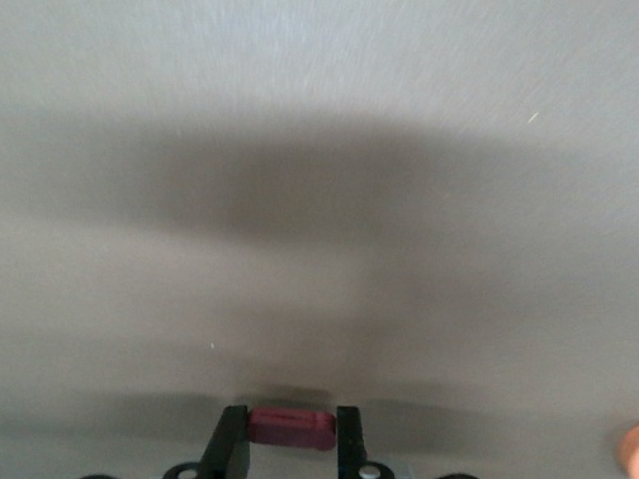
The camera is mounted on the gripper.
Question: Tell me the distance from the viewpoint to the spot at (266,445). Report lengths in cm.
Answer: Approximately 15.5 cm.

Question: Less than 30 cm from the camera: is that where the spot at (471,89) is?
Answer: yes

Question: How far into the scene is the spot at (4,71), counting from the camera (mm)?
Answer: Depth: 132 mm.

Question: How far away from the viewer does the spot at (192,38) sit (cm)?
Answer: 13.0 cm or so.

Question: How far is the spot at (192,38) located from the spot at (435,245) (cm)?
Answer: Roughly 8.9 cm.

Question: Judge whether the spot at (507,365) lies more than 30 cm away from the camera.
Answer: no

